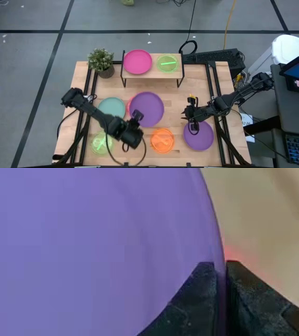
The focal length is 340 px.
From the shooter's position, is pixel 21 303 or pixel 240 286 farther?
pixel 21 303

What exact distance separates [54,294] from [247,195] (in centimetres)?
18.3

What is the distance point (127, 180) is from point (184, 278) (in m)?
0.04

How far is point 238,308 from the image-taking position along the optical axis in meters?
0.08

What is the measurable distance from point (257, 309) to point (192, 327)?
1.7 centimetres

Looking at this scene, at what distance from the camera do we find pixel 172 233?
12.7 centimetres

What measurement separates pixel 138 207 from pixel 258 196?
0.17 m

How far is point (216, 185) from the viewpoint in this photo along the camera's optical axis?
0.29m

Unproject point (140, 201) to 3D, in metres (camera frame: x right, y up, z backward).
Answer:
(-0.003, 0.020, -0.132)

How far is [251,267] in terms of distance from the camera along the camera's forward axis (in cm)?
28.7

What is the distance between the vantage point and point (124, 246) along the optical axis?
139 mm

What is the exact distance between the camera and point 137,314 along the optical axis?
13.9 cm

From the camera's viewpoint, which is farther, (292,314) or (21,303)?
(21,303)

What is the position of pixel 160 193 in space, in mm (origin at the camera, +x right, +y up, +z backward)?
(4, 22, -125)

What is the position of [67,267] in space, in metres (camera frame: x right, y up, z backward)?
(-0.034, -0.006, -0.149)

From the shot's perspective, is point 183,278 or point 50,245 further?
point 50,245

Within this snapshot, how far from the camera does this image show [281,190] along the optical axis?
25.3 centimetres

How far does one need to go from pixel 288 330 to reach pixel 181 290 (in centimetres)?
2.8

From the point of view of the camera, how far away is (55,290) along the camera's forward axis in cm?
15.2

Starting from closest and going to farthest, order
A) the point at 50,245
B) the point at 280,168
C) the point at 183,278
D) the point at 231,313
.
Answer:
1. the point at 231,313
2. the point at 183,278
3. the point at 50,245
4. the point at 280,168

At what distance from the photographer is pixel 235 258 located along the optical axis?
0.963ft

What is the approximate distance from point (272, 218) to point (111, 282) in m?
0.17

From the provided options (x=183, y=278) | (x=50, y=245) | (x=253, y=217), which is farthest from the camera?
(x=253, y=217)
